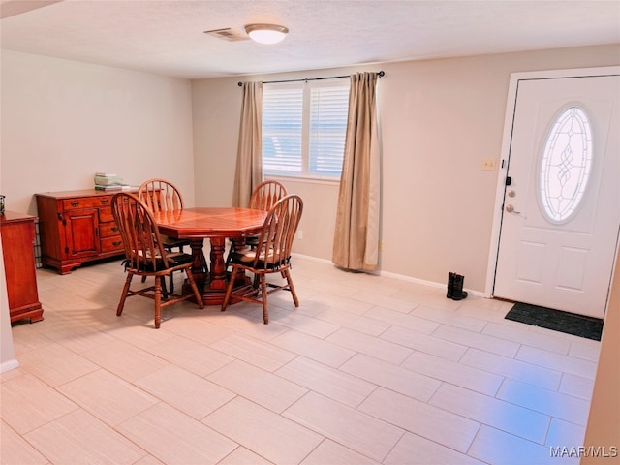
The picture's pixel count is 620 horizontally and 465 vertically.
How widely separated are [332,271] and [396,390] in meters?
2.39

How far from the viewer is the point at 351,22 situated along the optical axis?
9.48 ft

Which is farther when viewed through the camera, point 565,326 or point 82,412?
point 565,326

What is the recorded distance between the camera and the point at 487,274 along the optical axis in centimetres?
404

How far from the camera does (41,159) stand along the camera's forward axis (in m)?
4.53

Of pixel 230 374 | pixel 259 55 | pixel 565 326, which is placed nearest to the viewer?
pixel 230 374

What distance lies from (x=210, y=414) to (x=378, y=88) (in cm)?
351

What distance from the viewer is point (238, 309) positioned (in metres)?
3.65

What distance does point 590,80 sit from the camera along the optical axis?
133 inches

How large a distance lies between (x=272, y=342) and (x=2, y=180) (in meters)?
3.35

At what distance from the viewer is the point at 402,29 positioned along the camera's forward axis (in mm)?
3012

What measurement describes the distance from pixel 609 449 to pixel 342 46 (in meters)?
3.33

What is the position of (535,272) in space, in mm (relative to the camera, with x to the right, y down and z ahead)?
(2027, 362, 3812)

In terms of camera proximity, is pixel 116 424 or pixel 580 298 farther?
pixel 580 298

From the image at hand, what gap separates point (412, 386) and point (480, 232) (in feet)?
6.63

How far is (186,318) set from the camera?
3.45 meters

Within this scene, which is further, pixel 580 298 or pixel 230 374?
pixel 580 298

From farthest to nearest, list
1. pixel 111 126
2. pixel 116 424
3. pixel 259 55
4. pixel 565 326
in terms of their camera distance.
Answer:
pixel 111 126 > pixel 259 55 > pixel 565 326 > pixel 116 424

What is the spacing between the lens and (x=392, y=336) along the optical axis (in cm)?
319

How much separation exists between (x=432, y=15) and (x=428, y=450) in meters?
2.48

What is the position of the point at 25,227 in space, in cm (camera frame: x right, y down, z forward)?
(-215, -4, 321)

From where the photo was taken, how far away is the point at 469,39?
3232 mm

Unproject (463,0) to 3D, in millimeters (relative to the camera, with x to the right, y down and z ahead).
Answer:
(857, -1295, 2365)
